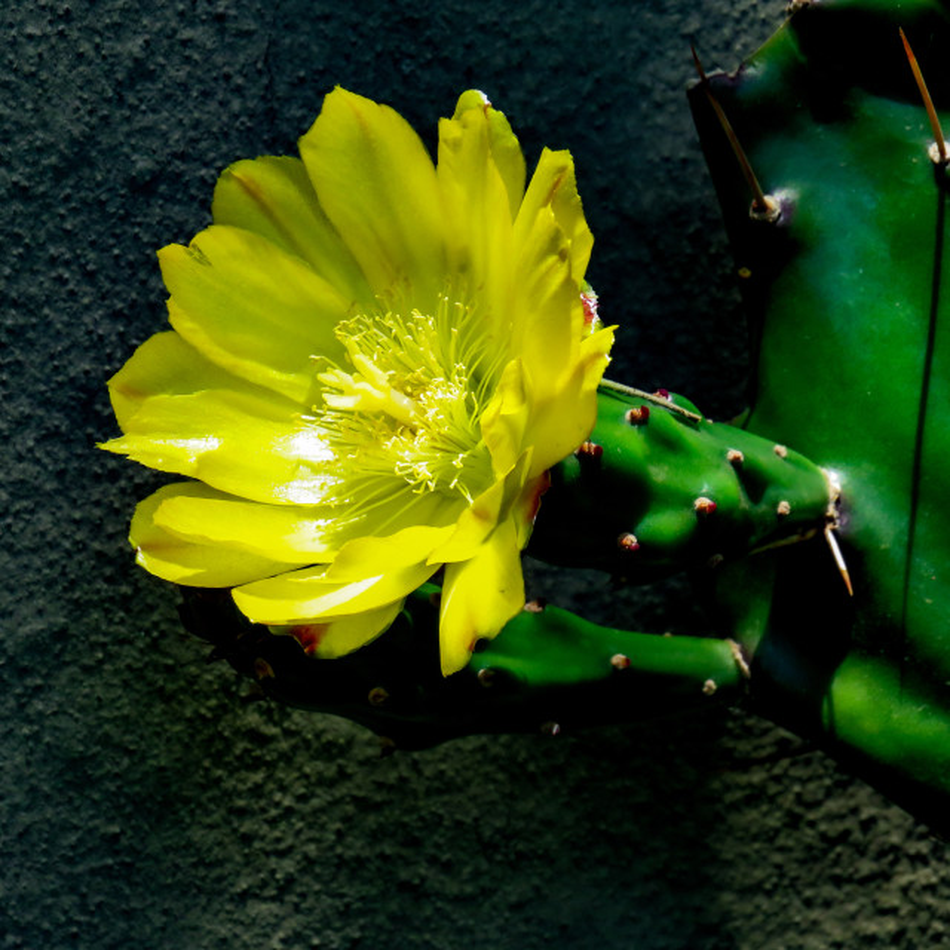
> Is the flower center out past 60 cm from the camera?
nope
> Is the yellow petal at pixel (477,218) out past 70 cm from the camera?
nope
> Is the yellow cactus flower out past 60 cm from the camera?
nope
